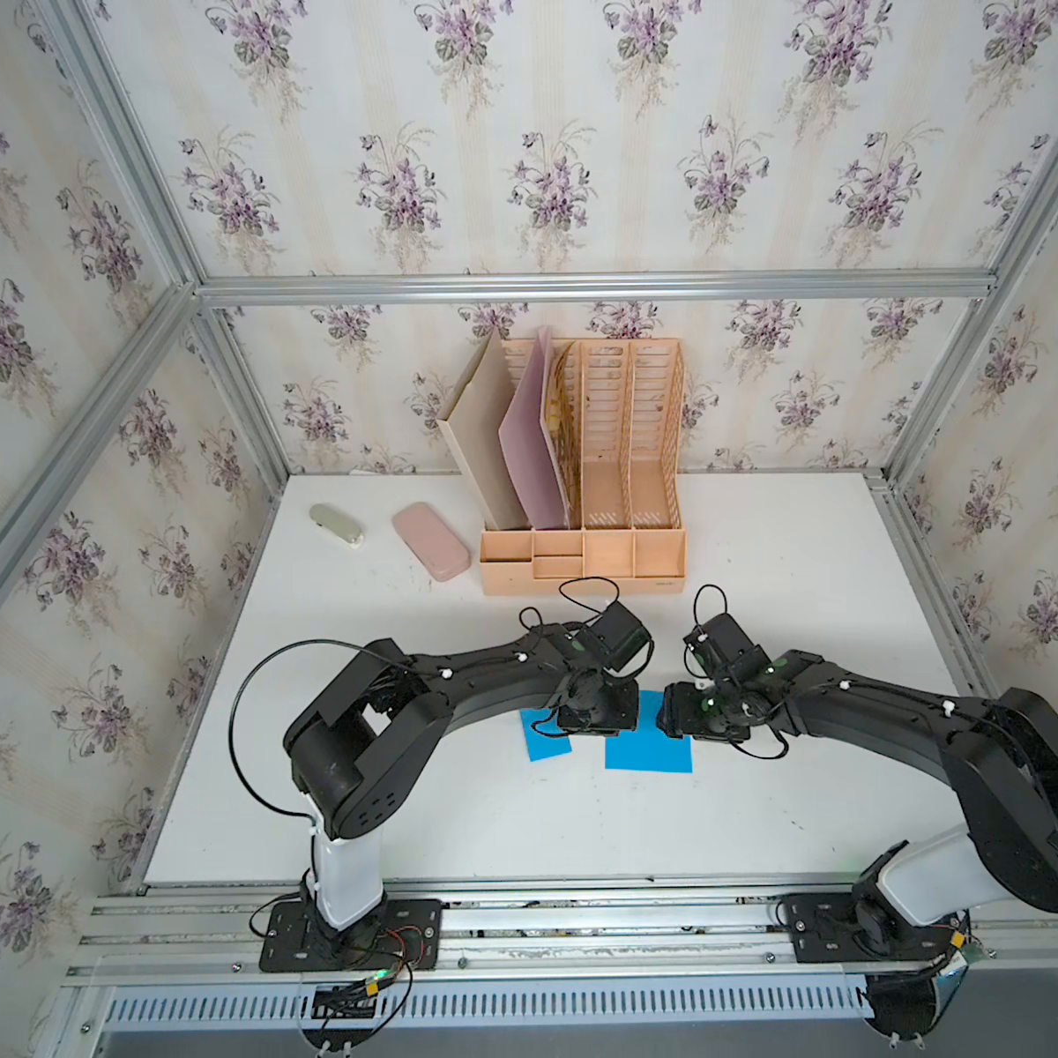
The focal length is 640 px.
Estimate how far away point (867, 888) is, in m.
0.665
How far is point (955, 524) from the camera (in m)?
1.120
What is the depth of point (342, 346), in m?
1.072
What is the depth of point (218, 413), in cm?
106.9
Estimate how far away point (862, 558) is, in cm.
111.2
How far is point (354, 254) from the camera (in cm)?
95.2
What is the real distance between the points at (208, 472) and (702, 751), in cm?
87.6
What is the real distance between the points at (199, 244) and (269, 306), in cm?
11.9
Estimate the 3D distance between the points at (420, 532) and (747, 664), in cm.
63.6
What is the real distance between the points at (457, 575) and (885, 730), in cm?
70.7
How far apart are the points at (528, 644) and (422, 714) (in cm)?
17.4
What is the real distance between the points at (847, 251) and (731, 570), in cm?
52.1
